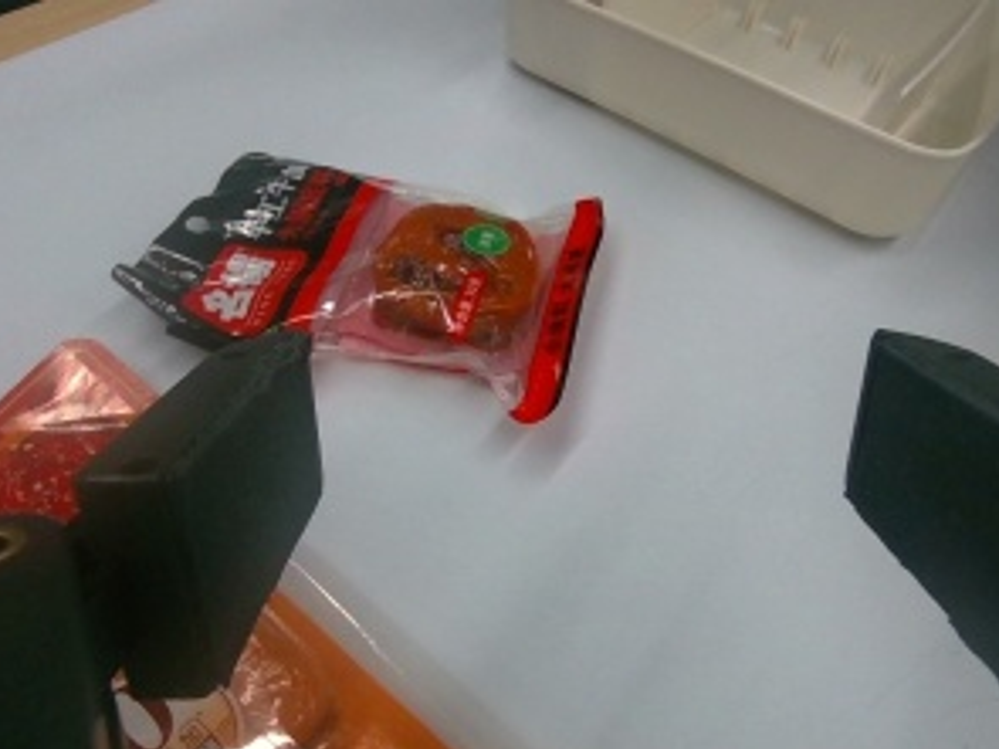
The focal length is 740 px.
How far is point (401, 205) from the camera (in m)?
0.279
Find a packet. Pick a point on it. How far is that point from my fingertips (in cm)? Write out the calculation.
Where the fingertips would meet: at (574, 375), depth ≈ 10.8 cm
Packet: at (380, 262), depth ≈ 25.7 cm
Ahead = object depth − fingertip depth = 25.7 − 10.8 = 14.9 cm
Right of the fingertips ≈ -6.1 cm
Down from the fingertips ≈ -4.6 cm
Total distance = √(ahead² + right² + down²) = √(14.9² + (-6.1)² + (-4.6)²) = 16.7 cm
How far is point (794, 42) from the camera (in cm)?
39.6
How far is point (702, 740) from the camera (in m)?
0.194
